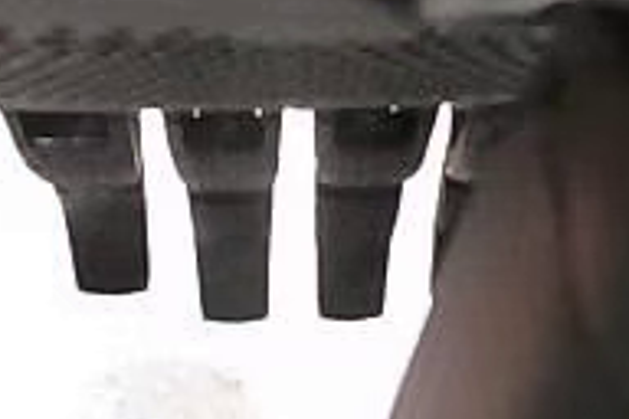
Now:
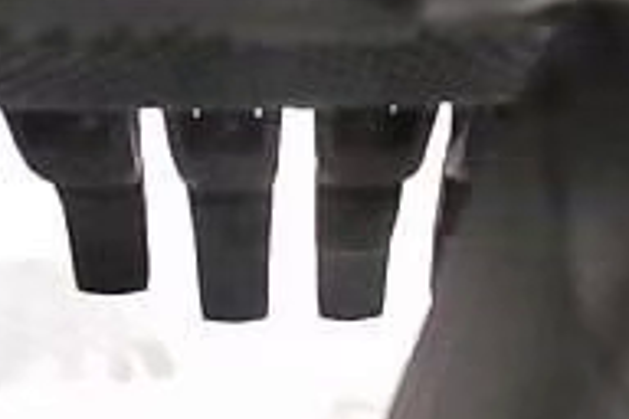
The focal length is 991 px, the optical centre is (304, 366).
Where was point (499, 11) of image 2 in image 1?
on the gripper
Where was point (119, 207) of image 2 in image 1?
on the gripper
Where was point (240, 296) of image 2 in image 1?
on the gripper
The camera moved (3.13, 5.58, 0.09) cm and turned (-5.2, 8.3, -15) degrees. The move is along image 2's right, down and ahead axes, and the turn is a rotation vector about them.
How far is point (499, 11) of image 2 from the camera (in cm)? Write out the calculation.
In image 1: it moves with the camera, so can't triangulate
Depth by eye ~ 6.1 cm
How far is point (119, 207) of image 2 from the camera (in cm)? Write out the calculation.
In image 1: it moves with the camera, so can't triangulate
Depth by eye ~ 15.3 cm
